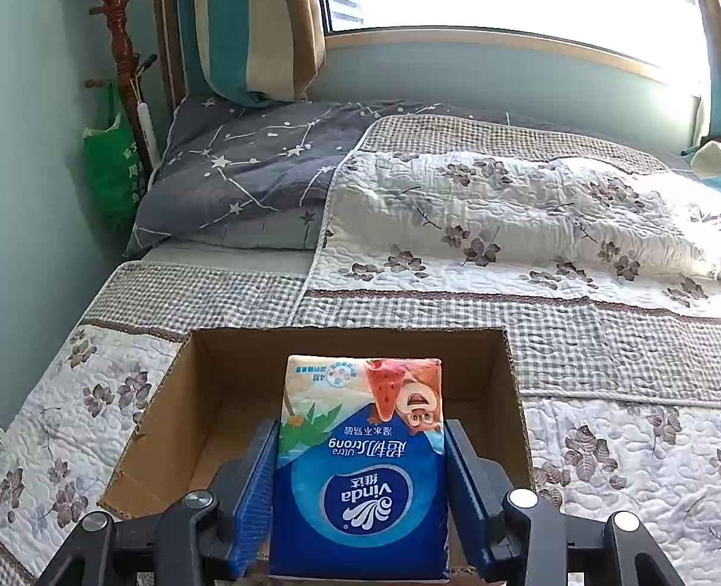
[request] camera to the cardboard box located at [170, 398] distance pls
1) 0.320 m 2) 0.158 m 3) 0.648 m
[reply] 1)
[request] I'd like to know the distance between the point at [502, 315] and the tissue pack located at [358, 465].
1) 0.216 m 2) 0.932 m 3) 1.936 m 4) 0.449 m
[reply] 4)
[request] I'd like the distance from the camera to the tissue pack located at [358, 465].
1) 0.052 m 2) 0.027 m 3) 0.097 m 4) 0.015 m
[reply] 3)
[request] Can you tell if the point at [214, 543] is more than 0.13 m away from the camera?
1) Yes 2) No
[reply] 2)
